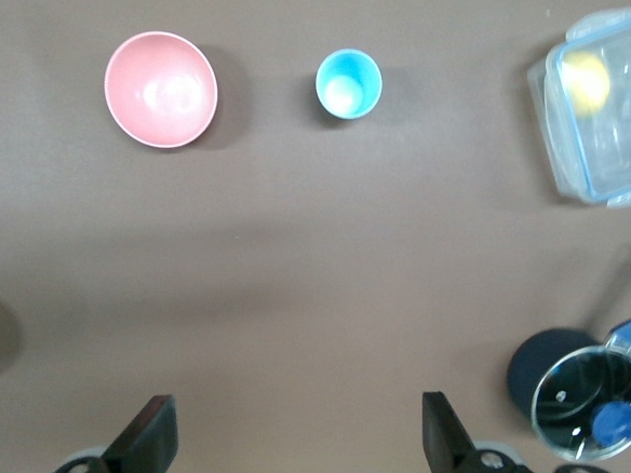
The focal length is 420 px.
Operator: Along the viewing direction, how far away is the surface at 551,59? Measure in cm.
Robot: 49.5
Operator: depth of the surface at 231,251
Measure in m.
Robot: 0.598
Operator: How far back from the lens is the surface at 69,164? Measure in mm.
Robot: 577
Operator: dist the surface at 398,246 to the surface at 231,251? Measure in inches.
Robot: 9.3
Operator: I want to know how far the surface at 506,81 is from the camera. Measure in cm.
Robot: 55.9
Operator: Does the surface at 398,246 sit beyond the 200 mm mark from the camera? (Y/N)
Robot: Y
